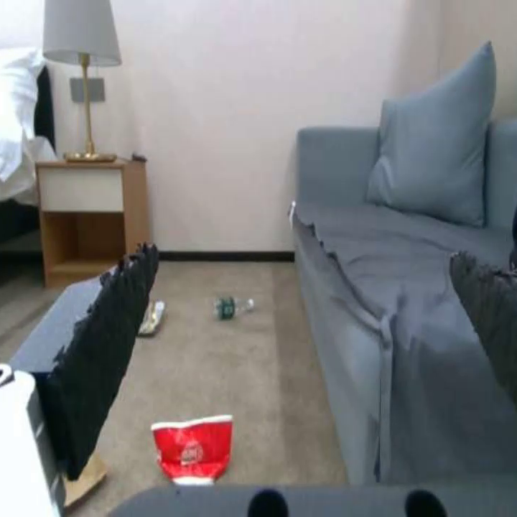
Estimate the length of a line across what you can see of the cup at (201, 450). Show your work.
True size ≈ 15.3 cm
Edge pixels: (157, 456), (231, 447)
Size in the image = √((231 - 157)² + (456 - 447)²) = 75 px
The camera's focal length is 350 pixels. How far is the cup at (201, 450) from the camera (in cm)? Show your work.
Distance = focal length · true size / size in the image = 350 · 15.3 / 75 = 71.4 cm
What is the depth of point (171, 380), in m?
1.03
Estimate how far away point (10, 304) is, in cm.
146.2
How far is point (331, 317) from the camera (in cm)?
72.7
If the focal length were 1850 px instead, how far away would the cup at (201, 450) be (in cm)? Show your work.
Distance = focal length · true size / size in the image = 1850 · 15.3 / 75 = 377.4 cm
